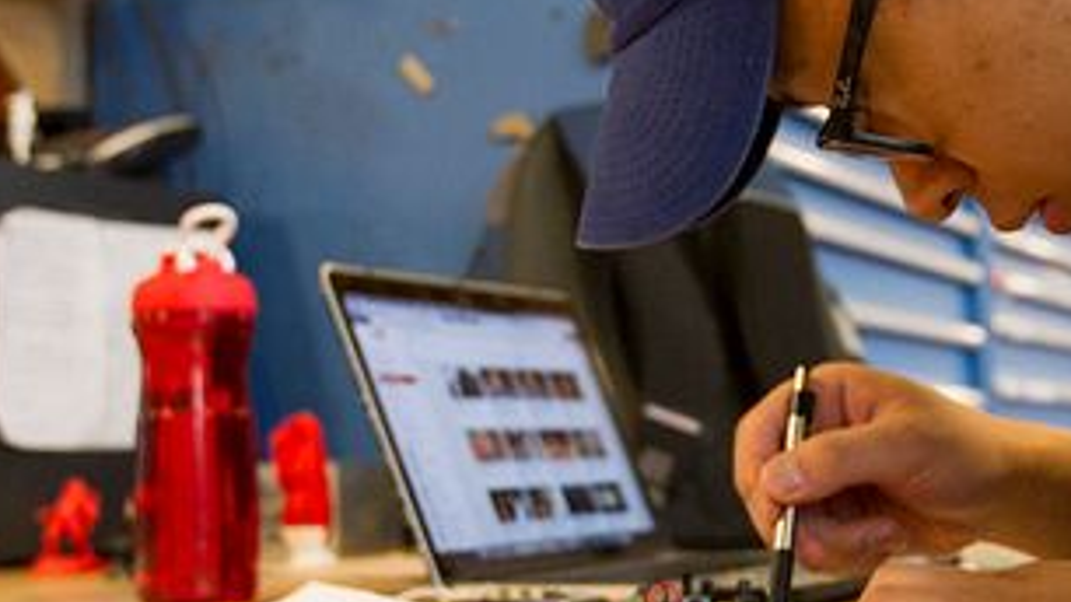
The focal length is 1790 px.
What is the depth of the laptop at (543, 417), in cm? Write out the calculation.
Endpoints: (322, 266), (756, 560)
Actual size ~ 34.2 cm
Size in pixels = sqrt((756 - 322)**2 + (560 - 266)**2) = 524 px
Distance = focal length * actual size / size in pixels = 1790 * 34.2 / 524 = 116.8 cm
